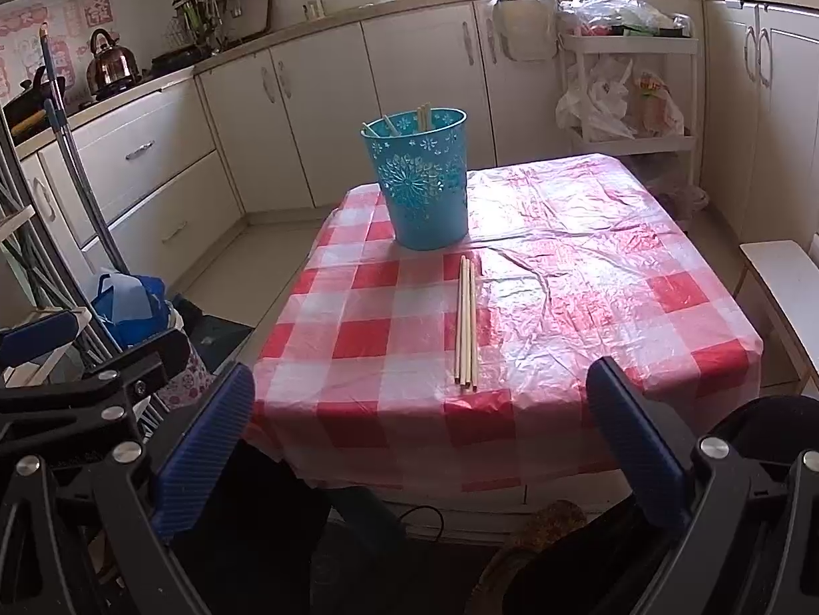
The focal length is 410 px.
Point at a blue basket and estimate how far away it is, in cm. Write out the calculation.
Position in the image: (419, 170)
Edge pixels: (379, 185), (465, 175)
Size in pixels = √((465 - 379)² + (185 - 175)²) = 87 px
Physical size ≈ 10.7 cm
Depth = focal length · physical size / size in pixels = 410 · 10.7 / 87 = 50.4 cm
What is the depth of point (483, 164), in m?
1.38
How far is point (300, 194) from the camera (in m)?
1.62
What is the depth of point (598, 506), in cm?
55.2
